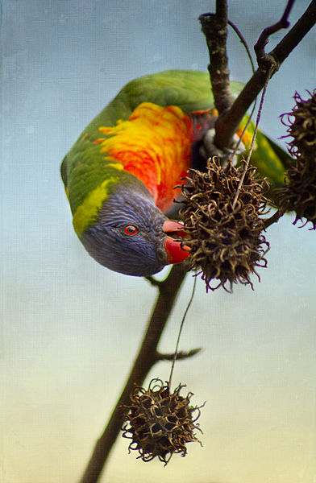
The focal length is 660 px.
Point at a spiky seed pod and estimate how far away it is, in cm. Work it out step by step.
Position in the image: (225, 224)
Edge pixels: (215, 158), (230, 290)
Size in the image = √((230 − 215)² + (290 − 158)²) = 133 px
Real size ≈ 3.9 cm
Distance = focal length × real size / size in the image = 660 × 3.9 / 133 = 19.4 cm
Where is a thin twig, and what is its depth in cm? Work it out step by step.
Position in the image: (254, 138)
Edge pixels: (233, 208), (272, 67)
Size in the image = √((272 − 233)² + (208 − 67)²) = 146 px
Real size ≈ 4.4 cm
Distance = focal length × real size / size in the image = 660 × 4.4 / 146 = 19.9 cm
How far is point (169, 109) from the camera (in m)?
0.306
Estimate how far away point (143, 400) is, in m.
0.240
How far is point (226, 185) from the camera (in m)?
0.199
